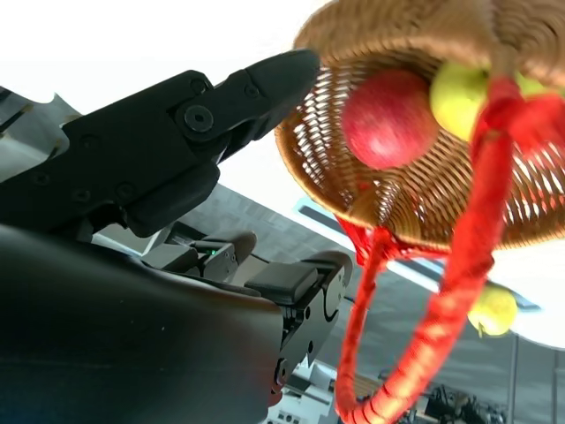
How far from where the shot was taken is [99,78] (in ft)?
1.338

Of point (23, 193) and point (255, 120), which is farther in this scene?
point (255, 120)

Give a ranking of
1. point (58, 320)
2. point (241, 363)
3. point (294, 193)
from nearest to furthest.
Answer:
point (58, 320)
point (241, 363)
point (294, 193)

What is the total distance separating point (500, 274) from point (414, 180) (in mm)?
272

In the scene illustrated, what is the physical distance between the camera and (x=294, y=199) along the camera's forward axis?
47.8 centimetres

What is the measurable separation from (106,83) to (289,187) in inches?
9.99

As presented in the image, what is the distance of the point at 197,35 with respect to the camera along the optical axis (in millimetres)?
295

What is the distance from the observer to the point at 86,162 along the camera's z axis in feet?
0.238

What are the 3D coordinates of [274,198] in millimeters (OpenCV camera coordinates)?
(-14, -23, 497)

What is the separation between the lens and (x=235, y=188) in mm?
518

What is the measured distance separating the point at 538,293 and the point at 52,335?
0.539 meters

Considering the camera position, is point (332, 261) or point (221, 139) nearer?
point (221, 139)

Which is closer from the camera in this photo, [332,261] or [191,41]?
[332,261]

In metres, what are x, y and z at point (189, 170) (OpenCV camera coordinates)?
(-0.023, -0.011, 0.084)

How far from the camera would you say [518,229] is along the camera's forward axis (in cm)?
21.7

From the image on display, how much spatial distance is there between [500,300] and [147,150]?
20.31 inches

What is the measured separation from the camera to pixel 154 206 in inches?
3.12

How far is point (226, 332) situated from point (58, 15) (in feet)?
1.350

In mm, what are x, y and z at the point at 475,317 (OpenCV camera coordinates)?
(258, 140, 468)

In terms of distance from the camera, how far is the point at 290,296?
0.371 feet

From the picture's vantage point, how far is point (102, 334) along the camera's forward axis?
52mm

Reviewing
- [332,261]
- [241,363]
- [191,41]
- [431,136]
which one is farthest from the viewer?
[191,41]

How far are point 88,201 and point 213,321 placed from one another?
3.5 centimetres
